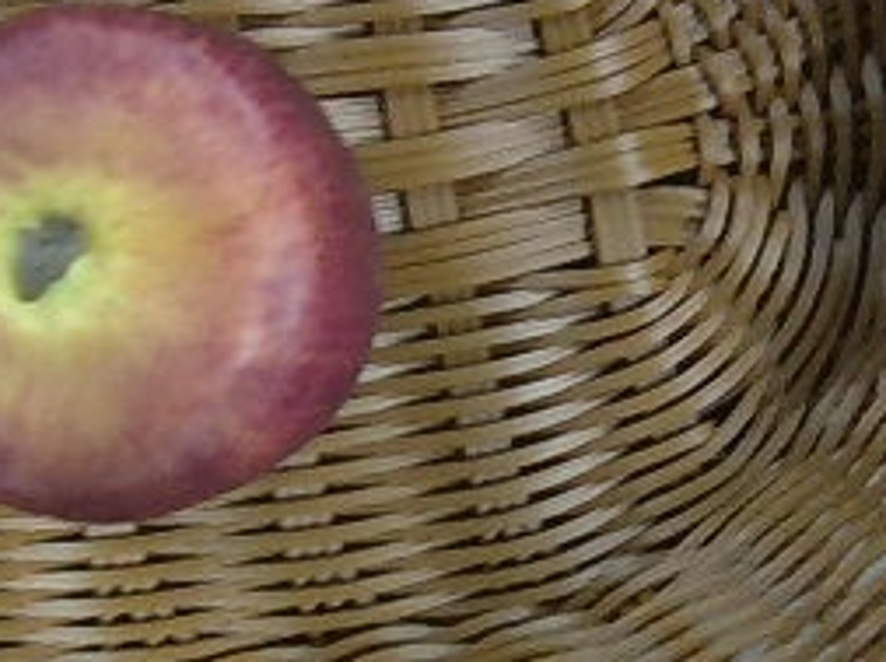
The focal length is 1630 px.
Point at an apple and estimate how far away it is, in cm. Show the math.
Location: (113, 250)
Edge pixels: (112, 5), (112, 520)
Apparent size = 520 - 5 = 515 px
Actual size ≈ 6.9 cm
Depth = focal length · actual size / apparent size = 1630 · 6.9 / 515 = 21.8 cm
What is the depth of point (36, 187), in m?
0.22
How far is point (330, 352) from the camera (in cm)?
23.0
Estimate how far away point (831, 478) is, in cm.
29.6
